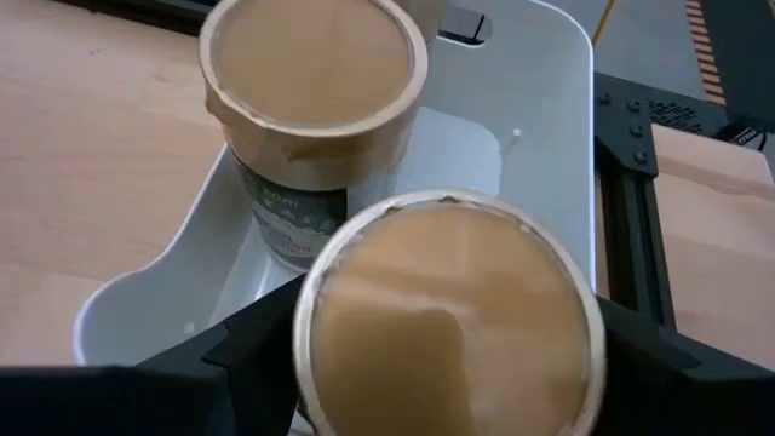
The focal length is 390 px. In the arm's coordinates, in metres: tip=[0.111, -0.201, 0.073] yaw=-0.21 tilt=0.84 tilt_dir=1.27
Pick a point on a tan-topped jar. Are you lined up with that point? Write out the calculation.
Tan-topped jar: at (447, 317)
Where the gripper would land if it went straight down: (427, 287)
Offset right in the picture ≈ -0.002 m
Offset up in the picture ≈ -0.016 m
Picture right, in the arm's axes = (cos(yaw), sin(yaw)) = (cos(-0.21), sin(-0.21)) = (0.978, -0.208)
Picture up, in the arm's axes = (-sin(yaw), cos(yaw)) = (0.208, 0.978)
Move = offset right × picture right + offset up × picture up = -0.002 × (0.978, -0.208) + (-0.016) × (0.208, 0.978) = (-0.005, -0.015) m
Target = tip + move = (0.111, -0.201) + (-0.005, -0.015) = (0.106, -0.216) m
Length of the move = √((-0.005)² + (-0.015)²) = 0.016 m
Lined up (within 0.02 m)? 0.016 < 0.02, so yes
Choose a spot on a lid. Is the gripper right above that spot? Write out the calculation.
Lid: at (365, 279)
Where the gripper would land if it went straight down: (427, 287)
Offset right in the picture ≈ -0.018 m
Offset up in the picture ≈ -0.008 m, ignoring height (the point only appears above the landing spot because of the viewpoint)
Picture right, in the arm's axes = (cos(yaw), sin(yaw)) = (cos(-0.21), sin(-0.21)) = (0.978, -0.208)
Picture up, in the arm's axes = (-sin(yaw), cos(yaw)) = (0.208, 0.978)
Move = offset right × picture right + offset up × picture up = -0.018 × (0.978, -0.208) + (-0.008) × (0.208, 0.978) = (-0.019, -0.004) m
Target = tip + move = (0.111, -0.201) + (-0.019, -0.004) = (0.092, -0.205) m
Length of the move = √((-0.019)² + (-0.004)²) = 0.019 m
Lined up (within 0.02 m)? 0.019 < 0.02, so yes
